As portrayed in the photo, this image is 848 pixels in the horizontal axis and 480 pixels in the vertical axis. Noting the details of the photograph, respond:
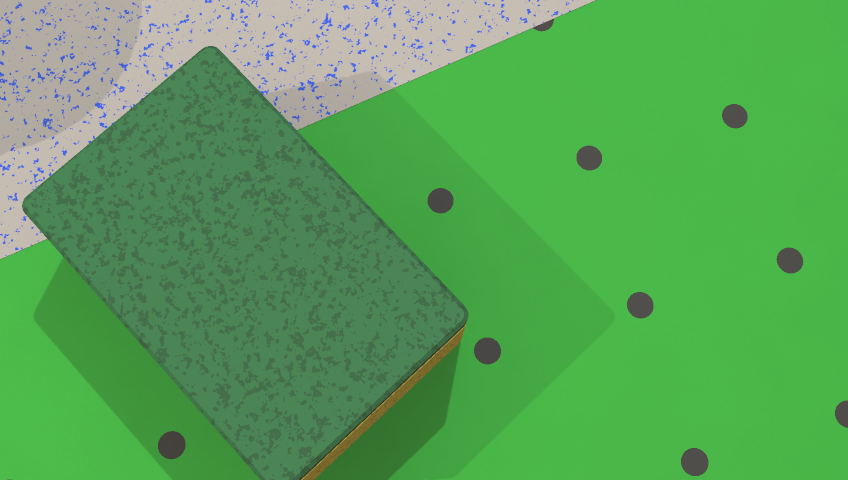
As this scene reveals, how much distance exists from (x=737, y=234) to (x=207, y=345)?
0.142 metres

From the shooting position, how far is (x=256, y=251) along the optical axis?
0.792 feet

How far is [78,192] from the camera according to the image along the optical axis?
9.62 inches

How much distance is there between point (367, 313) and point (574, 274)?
0.221 ft

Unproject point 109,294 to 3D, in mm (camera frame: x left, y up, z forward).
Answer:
(71, -12, 239)

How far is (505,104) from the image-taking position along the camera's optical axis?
0.290 m

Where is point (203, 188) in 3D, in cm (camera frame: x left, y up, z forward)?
(5.1, 1.2, 24.5)

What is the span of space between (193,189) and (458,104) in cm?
8.1

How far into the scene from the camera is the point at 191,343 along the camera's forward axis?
9.32 inches

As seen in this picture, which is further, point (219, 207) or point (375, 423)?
point (375, 423)

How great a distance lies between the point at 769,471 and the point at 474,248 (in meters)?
0.094

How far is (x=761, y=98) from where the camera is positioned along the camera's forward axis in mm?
291

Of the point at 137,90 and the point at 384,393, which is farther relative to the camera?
the point at 137,90

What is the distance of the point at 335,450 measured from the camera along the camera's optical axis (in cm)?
24.4

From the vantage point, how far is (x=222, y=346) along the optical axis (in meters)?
0.237

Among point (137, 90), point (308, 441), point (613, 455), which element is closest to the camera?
point (308, 441)

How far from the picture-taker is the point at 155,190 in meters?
0.245

